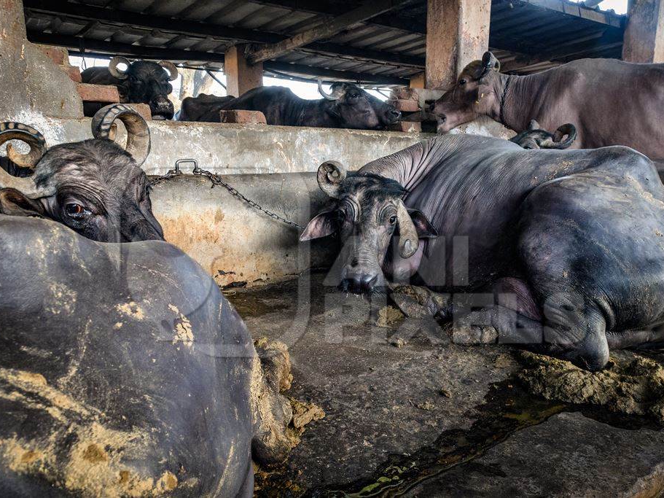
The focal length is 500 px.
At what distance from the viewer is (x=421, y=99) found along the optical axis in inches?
253

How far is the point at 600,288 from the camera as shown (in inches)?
102

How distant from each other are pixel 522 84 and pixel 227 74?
649 cm

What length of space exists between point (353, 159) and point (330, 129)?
1.29ft

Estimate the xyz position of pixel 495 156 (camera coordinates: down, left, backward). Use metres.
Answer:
(-0.72, -1.26, -3.87)

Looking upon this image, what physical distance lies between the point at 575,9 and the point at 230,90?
658cm

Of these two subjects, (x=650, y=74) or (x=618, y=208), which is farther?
(x=650, y=74)

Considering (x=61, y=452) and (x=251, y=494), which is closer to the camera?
(x=61, y=452)

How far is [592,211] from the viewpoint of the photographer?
8.86 ft

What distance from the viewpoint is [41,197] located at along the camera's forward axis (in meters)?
2.66

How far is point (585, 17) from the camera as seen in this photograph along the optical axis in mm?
7870

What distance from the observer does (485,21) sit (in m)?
6.15

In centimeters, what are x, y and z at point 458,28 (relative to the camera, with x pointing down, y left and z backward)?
(-262, -150, -596)

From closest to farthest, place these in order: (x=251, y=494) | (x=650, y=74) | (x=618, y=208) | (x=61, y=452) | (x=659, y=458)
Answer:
(x=61, y=452) → (x=251, y=494) → (x=659, y=458) → (x=618, y=208) → (x=650, y=74)

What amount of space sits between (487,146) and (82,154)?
121 inches

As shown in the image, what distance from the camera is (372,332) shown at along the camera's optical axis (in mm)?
3133

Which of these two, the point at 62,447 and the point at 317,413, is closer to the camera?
the point at 62,447

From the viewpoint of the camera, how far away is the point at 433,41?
6.29 m

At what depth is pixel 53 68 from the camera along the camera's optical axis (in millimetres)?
3573

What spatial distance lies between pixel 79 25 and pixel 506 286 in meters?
8.96

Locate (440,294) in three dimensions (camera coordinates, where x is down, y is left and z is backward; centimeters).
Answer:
(32, -76, -350)

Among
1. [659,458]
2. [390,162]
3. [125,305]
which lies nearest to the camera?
[125,305]

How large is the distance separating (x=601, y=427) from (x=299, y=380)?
1.30m
